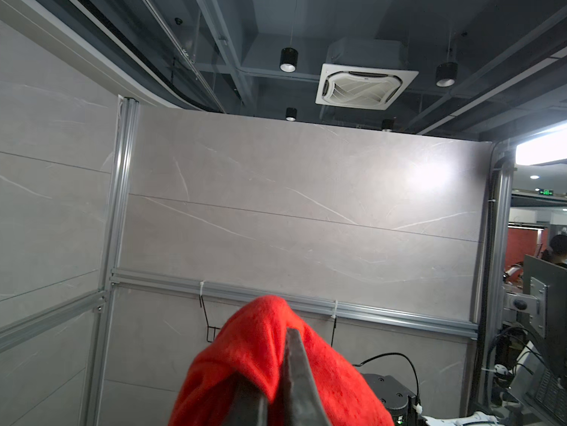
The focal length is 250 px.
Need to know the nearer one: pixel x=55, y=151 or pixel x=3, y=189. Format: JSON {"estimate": "pixel x=3, y=189"}
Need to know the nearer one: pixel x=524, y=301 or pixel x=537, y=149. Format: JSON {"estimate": "pixel x=537, y=149"}
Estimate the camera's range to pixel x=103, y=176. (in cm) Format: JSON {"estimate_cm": 67}
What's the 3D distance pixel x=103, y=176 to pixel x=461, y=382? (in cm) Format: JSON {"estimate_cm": 108}
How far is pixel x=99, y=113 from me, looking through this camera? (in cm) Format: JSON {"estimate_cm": 62}
